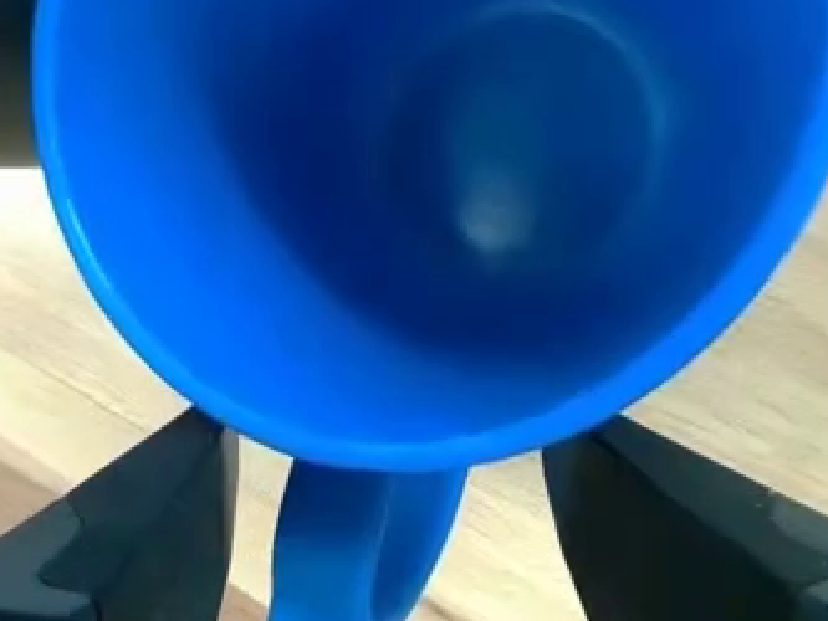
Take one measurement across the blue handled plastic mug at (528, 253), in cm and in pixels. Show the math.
True size: about 7.1 cm
Endpoints: (75, 253), (782, 253)
Size in the image = 782 - 75 = 707 px
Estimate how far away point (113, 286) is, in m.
0.091
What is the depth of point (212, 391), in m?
0.086
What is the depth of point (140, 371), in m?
0.201
